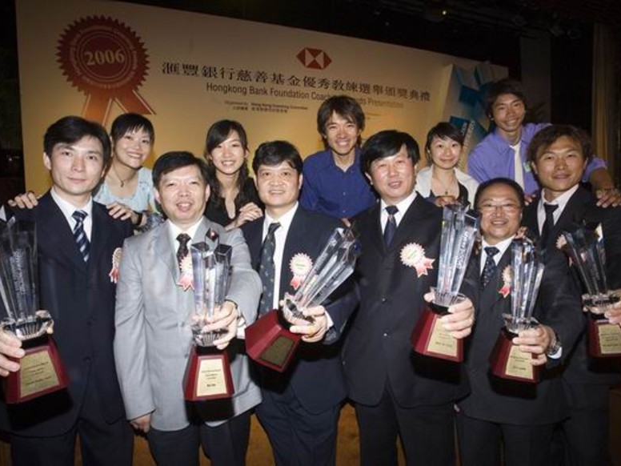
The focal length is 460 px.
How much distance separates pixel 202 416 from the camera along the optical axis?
79.3 inches

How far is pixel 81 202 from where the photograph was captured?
6.88ft

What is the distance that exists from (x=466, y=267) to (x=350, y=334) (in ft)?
2.21

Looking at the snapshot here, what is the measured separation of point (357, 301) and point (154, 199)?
1757 millimetres

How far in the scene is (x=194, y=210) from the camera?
6.67ft

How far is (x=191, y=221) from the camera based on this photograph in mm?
2053

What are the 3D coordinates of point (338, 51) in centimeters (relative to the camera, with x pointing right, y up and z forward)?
(44, 279, 709)

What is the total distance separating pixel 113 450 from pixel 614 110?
9842 mm

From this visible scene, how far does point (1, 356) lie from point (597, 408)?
8.39 ft

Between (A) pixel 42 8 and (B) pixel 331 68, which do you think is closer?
(A) pixel 42 8

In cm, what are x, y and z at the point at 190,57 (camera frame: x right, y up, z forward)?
(-155, 228, 598)

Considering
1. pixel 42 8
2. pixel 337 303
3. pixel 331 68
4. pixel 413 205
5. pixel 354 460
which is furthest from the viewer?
pixel 331 68

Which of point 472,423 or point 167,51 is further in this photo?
point 167,51

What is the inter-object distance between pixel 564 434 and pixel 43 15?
20.1 ft

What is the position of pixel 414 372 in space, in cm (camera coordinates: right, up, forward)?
(47, -63, 207)

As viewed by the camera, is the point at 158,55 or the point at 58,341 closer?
the point at 58,341

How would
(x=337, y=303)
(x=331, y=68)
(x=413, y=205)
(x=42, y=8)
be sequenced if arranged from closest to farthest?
(x=337, y=303), (x=413, y=205), (x=42, y=8), (x=331, y=68)

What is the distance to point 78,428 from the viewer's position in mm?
2054

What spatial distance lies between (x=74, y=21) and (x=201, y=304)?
5.05 meters

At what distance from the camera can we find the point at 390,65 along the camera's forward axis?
24.9 ft

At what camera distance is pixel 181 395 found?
196 cm

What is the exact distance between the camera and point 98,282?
79.3 inches

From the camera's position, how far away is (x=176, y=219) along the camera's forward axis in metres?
2.03
